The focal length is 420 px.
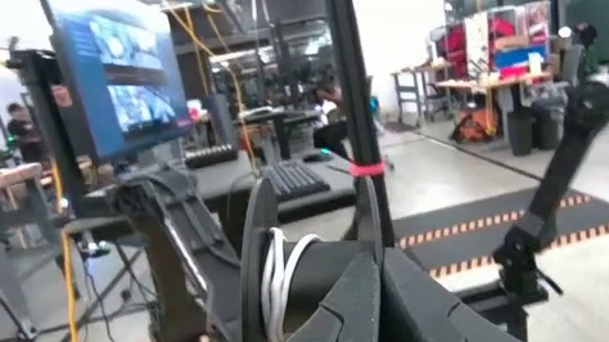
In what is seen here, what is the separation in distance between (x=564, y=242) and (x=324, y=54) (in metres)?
3.609

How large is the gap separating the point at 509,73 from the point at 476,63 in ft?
2.440

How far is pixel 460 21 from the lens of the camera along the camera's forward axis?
5.456 metres

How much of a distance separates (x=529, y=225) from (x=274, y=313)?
0.664 m

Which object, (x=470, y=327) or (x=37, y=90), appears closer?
(x=470, y=327)

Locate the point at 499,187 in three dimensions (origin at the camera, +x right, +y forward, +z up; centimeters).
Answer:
(164.8, 338.2, -13.4)

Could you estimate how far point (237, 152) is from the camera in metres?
1.460

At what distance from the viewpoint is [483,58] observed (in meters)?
5.057

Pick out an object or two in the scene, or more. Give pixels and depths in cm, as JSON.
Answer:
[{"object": "small black reel", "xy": [273, 271], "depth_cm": 12.9}]

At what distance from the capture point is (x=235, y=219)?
107.6 cm

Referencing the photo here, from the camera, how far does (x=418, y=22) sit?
18.211 ft

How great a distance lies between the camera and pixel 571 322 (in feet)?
5.437

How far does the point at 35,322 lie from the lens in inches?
105.15

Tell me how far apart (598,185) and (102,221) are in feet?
11.141

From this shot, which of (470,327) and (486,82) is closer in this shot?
(470,327)

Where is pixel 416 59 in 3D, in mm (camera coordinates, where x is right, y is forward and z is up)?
(1539, 5649, 1507)

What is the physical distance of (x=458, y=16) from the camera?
18.134 ft

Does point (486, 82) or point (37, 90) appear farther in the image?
point (486, 82)
